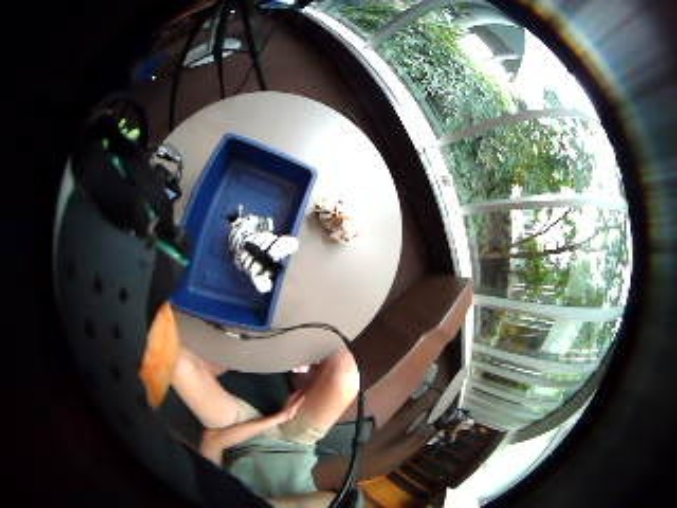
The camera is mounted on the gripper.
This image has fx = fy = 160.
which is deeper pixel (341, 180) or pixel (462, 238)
pixel (462, 238)
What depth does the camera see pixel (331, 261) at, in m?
0.482 metres
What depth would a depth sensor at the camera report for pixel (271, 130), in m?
0.385 metres
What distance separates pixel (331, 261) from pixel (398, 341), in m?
0.782 metres
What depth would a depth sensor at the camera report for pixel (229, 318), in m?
0.259 metres
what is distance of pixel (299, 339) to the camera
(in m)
0.424 metres
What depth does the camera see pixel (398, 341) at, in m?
0.871 metres
